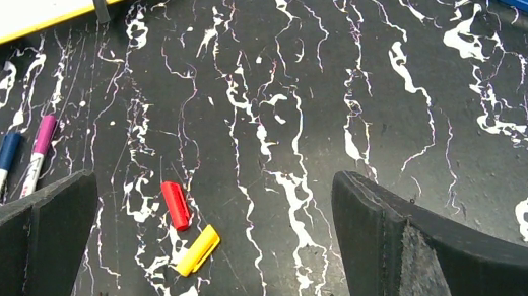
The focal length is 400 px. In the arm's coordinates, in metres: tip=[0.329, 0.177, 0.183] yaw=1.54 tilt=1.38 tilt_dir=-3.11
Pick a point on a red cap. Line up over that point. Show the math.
Red cap: at (175, 204)
Going straight down, the gripper lands at: (292, 257)
Gap right in the picture ≈ -0.089 m
Gap up in the picture ≈ 0.046 m
Picture right, in the arm's axes = (cos(yaw), sin(yaw)) = (cos(1.54), sin(1.54)) = (0.031, 1.000)
Picture up, in the arm's axes = (-sin(yaw), cos(yaw)) = (-1.000, 0.031)
Move = gap right * picture right + gap up * picture up = -0.089 * (0.031, 1.000) + 0.046 * (-1.000, 0.031) = (-0.049, -0.088) m
Target = tip + move = (0.329, 0.177) + (-0.049, -0.088) = (0.280, 0.089) m
Distance to move = sqrt((-0.049)^2 + (-0.088)^2) = 0.101 m
Lined up to begin with (within 0.02 m)? 0.101 >= 0.02, so no
